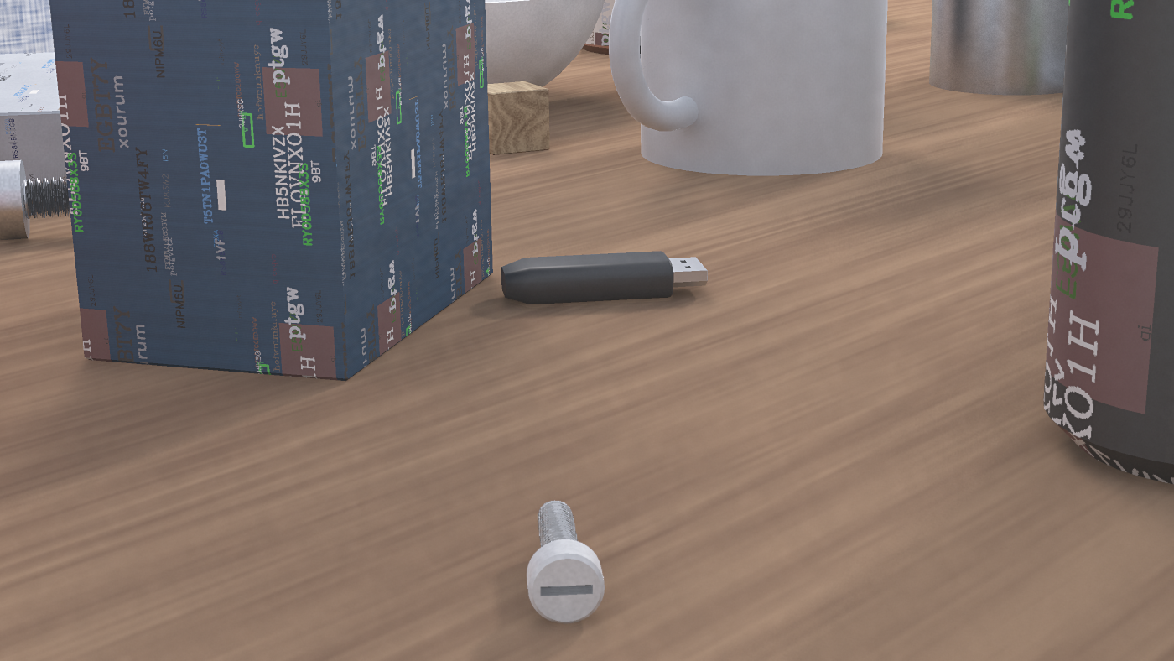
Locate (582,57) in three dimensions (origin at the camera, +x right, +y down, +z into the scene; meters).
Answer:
(-0.002, -0.138, 0.879)

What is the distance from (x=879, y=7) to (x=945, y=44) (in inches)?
6.96

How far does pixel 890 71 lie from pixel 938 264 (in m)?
0.368

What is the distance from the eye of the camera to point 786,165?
58.3 centimetres

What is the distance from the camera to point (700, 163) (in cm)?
59.0

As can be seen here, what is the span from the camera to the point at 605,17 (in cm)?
87.8

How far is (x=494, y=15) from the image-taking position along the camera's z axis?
667mm

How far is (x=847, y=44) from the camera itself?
580mm

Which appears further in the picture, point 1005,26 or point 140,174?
point 1005,26

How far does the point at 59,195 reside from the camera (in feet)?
1.661

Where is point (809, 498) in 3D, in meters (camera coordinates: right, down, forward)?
(0.039, 0.030, 0.308)

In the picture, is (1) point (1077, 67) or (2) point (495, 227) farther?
(2) point (495, 227)

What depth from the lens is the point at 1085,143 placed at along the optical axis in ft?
1.009

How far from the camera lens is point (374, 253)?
0.384 metres

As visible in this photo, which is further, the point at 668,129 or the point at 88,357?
the point at 668,129

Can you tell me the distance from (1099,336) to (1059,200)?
0.028 m
